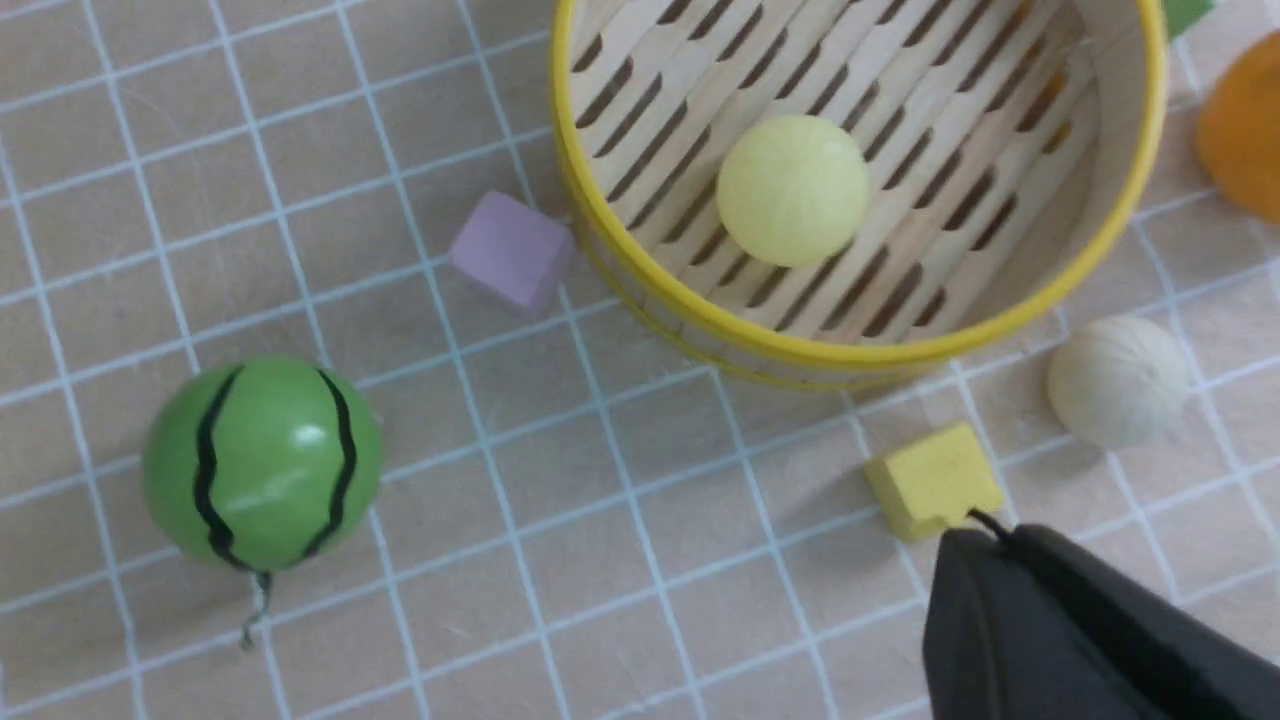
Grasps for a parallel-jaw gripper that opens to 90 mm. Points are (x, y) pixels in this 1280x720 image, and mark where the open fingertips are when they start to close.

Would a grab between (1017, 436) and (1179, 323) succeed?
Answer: Yes

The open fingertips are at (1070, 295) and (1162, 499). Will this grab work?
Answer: No

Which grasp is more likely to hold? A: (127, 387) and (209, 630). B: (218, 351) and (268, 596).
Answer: B

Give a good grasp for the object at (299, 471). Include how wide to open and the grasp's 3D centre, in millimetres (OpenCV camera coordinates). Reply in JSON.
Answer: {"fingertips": [[253, 597], [288, 335]], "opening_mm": 90, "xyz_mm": [-128, 32, 311]}

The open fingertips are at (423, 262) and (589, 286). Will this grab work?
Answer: No

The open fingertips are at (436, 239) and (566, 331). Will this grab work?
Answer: Yes

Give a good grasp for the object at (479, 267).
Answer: [[484, 165], [549, 367]]

